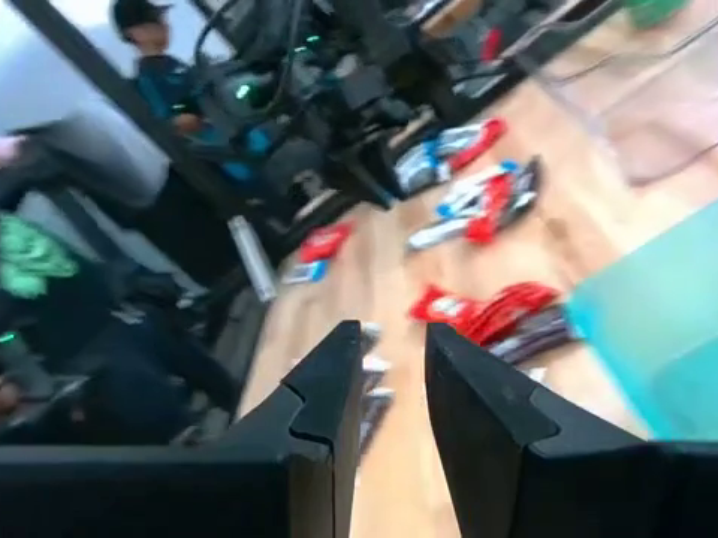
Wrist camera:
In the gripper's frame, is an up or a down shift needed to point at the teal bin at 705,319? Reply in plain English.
To aim directly at the teal bin at 705,319, the end effector must shift, in its own frame, down.
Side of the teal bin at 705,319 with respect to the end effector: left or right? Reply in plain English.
In the photo, the teal bin at 705,319 is found to the right of the gripper.
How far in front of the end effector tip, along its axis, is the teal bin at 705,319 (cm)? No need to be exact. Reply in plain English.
Moving straight along its axis, the tool tip reaches the level of the teal bin at 705,319 after 12 cm.
